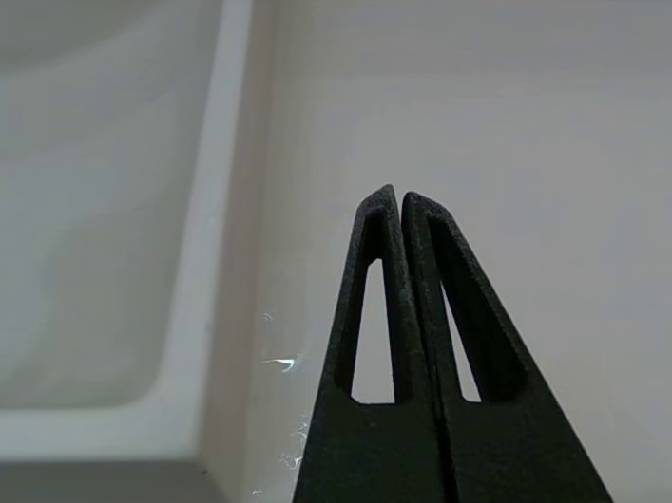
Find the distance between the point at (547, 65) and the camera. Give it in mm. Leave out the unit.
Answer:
359
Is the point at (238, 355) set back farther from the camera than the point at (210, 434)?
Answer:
yes
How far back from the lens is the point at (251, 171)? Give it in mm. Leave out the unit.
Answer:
292
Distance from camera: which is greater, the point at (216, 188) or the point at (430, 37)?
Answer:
point at (430, 37)
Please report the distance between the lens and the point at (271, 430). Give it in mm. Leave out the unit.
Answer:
252
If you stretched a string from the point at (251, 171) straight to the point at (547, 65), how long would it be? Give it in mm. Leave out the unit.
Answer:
194
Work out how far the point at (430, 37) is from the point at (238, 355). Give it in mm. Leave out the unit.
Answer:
237
